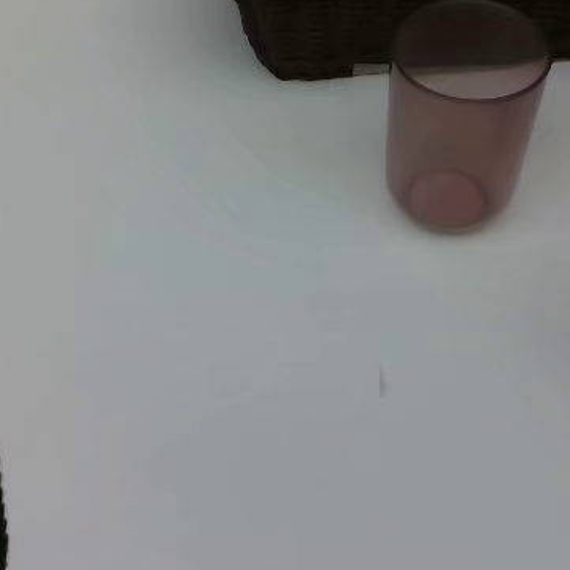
Do you know how wide the cup is?
A: 2.5 inches
B: 9.0 inches
C: 5.9 inches
D: 3.9 inches
Answer: A
